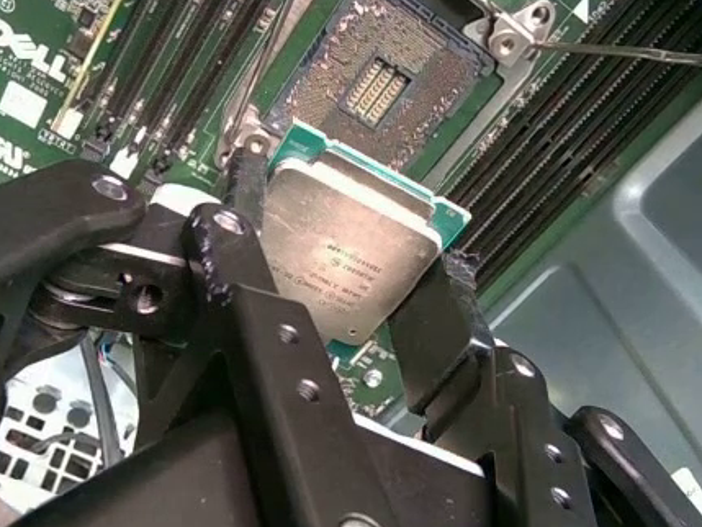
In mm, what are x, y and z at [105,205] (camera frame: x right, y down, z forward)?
(-39, -9, 100)

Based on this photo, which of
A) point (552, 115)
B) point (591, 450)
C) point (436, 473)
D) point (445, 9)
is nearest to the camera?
point (436, 473)

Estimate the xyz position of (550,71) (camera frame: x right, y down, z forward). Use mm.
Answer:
(64, -62, 214)

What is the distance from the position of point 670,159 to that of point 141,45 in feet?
0.588

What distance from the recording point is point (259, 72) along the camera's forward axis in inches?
8.08

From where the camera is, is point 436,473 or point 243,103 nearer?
point 436,473

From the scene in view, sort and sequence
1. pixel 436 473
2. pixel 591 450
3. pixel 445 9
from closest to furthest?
pixel 436 473
pixel 591 450
pixel 445 9

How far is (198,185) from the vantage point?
0.226m

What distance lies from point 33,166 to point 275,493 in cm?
19.1

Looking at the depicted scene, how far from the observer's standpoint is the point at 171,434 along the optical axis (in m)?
0.075

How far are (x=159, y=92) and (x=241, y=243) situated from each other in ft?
0.385

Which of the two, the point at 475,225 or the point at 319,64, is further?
the point at 475,225

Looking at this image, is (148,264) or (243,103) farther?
(243,103)

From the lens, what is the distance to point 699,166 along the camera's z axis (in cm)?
21.8

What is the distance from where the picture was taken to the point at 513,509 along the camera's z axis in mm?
85

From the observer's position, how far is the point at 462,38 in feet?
0.671

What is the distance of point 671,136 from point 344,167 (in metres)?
0.139

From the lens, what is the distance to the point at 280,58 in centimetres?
20.4

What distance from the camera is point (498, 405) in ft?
0.357

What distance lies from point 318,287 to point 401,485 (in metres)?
0.074

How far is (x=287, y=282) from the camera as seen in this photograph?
151mm

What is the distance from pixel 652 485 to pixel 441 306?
5.2 cm

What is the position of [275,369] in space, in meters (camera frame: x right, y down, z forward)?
(-0.009, 0.013, 0.080)
